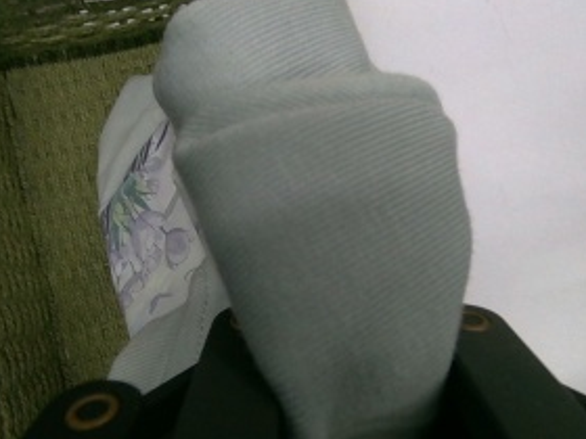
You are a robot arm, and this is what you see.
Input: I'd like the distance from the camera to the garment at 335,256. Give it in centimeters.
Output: Approx. 6.3 centimeters
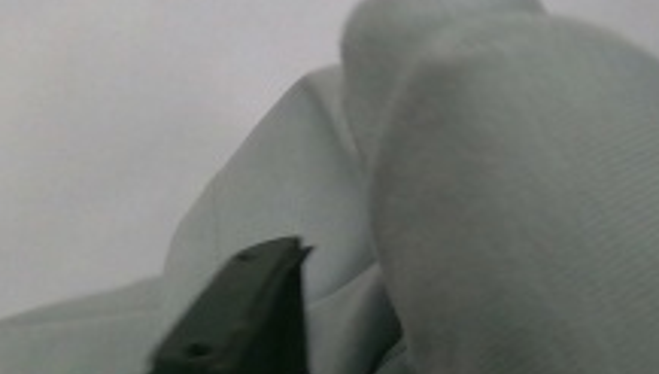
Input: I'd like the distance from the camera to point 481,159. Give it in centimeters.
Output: Approx. 6.1 centimeters
